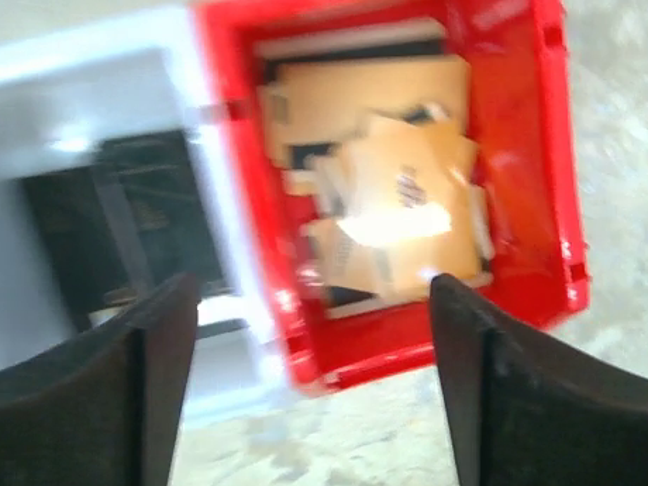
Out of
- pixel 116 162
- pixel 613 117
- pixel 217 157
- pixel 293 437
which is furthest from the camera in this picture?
pixel 293 437

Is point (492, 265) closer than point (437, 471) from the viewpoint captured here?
Yes

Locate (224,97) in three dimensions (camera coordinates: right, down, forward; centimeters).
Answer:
(-3.3, -4.8, 17.9)

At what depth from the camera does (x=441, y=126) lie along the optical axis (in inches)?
10.12

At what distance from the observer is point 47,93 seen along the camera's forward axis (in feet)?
0.774

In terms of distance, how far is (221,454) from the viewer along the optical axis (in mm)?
312

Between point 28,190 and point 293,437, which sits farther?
point 293,437

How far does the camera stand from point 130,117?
0.797 ft

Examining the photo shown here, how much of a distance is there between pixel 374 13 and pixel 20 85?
14.9 centimetres

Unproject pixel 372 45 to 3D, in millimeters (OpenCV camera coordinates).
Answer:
(22, -90, 249)

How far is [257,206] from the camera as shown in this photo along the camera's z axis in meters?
0.191

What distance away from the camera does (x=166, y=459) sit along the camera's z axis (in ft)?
0.385

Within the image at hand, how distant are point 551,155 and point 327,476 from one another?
223 mm

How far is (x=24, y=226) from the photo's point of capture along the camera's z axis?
0.814 feet

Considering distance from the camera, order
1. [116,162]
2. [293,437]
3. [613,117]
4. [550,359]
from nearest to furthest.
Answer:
[550,359], [116,162], [613,117], [293,437]

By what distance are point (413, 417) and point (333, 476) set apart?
5.9 centimetres

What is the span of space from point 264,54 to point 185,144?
5.4 cm

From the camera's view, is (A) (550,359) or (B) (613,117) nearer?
(A) (550,359)

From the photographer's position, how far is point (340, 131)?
0.256 metres

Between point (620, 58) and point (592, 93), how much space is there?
0.021 metres

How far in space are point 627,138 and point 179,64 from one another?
228 millimetres

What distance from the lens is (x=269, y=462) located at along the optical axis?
0.317 meters

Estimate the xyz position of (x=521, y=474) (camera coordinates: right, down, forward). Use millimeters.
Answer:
(30, 35, 85)
